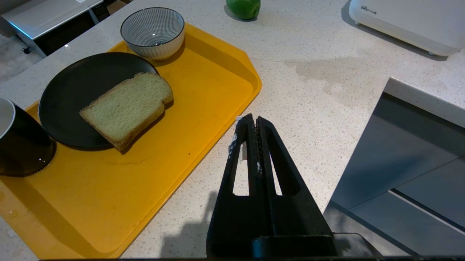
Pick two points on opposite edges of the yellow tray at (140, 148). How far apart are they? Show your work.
True size ≈ 42.1 cm
Endpoints: (26, 243), (249, 60)
Apparent size = sqrt((249 - 26)^2 + (243 - 60)^2) = 288 px
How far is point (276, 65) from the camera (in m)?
0.477
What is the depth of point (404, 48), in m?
0.506
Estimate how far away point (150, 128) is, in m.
0.397
